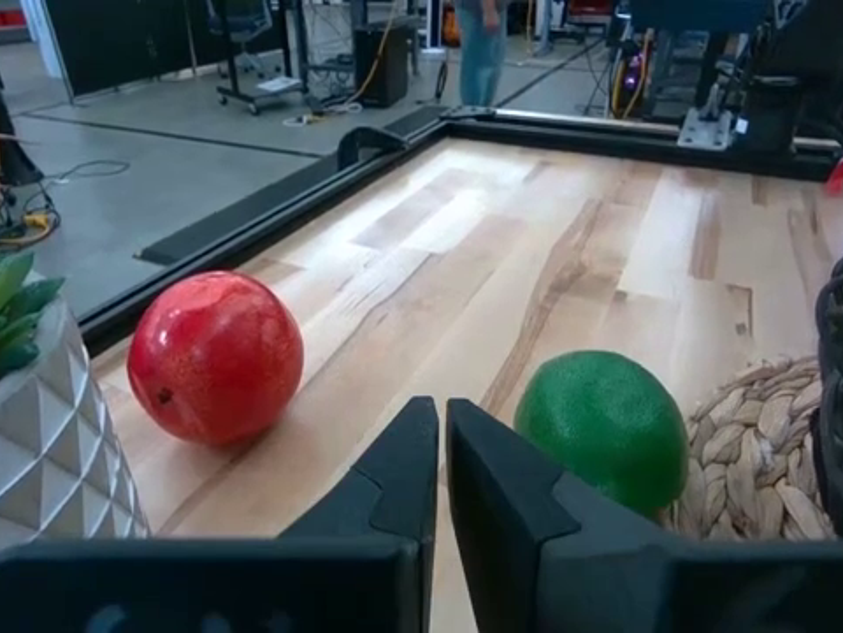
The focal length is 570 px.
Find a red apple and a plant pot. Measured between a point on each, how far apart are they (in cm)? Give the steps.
Red apple: at (215, 357), depth ≈ 24.8 cm
Plant pot: at (16, 475), depth ≈ 15.3 cm
Difference in the image plane ≈ 3.7 cm
Depth difference = 24.8 − 15.3 = 9.5 cm
Straight-line distance = √(difference in the image plane² + depth difference²) = √(3.7² + 9.5²) = 10.2 cm
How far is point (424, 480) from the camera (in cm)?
7.1
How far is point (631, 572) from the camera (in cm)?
4.0
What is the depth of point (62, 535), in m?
0.173
